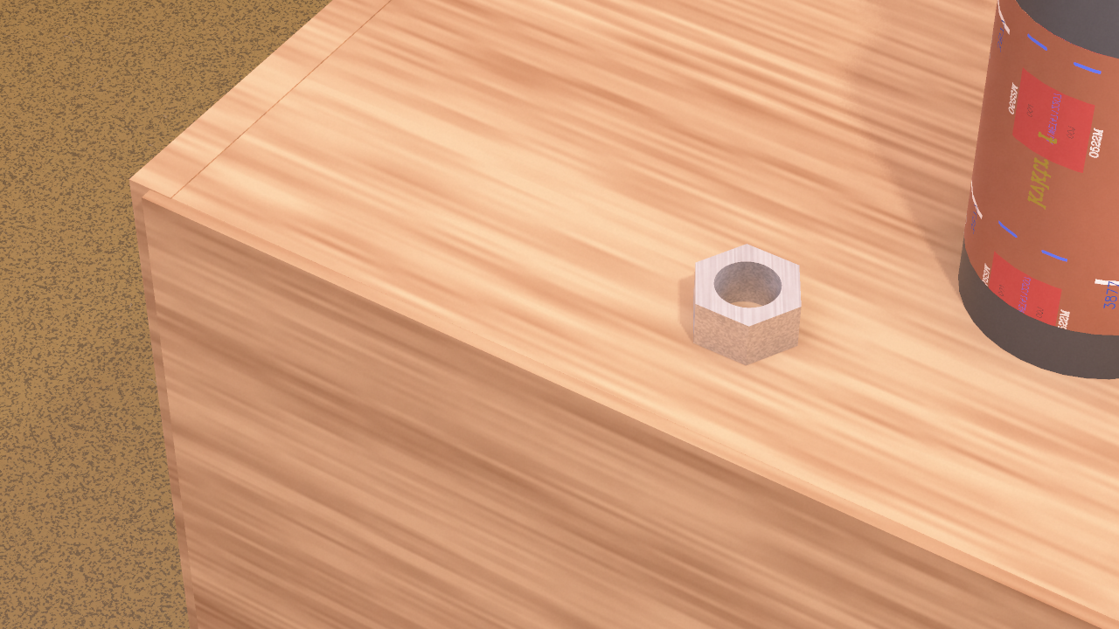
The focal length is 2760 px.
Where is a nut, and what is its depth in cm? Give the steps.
Position in the image: (750, 285)
Endpoints: (693, 304), (800, 304)
Size in pixels = 800 - 693 = 107 px
True size ≈ 2.6 cm
Depth = focal length × true size / size in pixels = 2760 × 2.6 / 107 = 67.1 cm
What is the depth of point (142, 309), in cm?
144.1
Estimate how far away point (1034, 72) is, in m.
0.62
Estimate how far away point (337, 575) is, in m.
0.78
